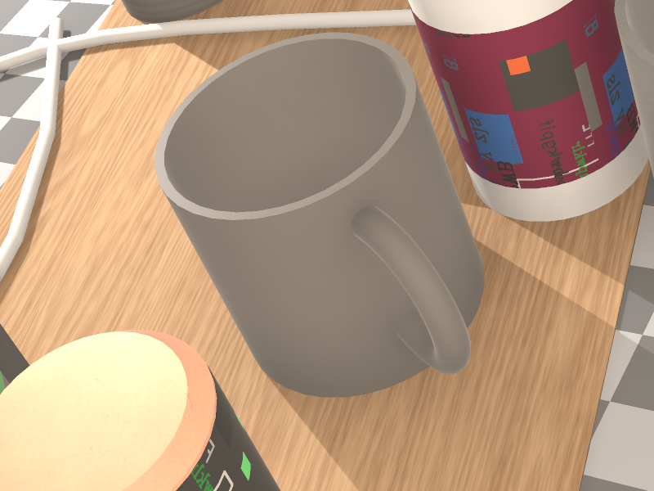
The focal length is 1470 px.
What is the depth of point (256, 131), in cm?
46.9
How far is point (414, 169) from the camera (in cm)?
41.2
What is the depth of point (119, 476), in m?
0.270
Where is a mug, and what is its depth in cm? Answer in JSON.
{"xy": [329, 239], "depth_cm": 40.4}
